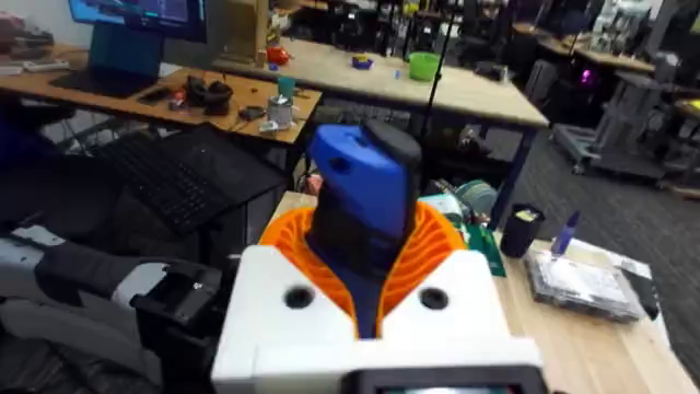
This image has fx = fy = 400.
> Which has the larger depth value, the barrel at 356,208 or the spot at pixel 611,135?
the spot at pixel 611,135
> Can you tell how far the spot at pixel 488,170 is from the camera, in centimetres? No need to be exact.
234 centimetres
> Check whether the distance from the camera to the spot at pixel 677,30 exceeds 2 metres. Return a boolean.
true
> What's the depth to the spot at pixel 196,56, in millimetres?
2132 millimetres
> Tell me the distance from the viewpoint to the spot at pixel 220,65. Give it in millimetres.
2178 millimetres
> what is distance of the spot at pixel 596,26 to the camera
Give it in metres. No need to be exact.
4.41 metres
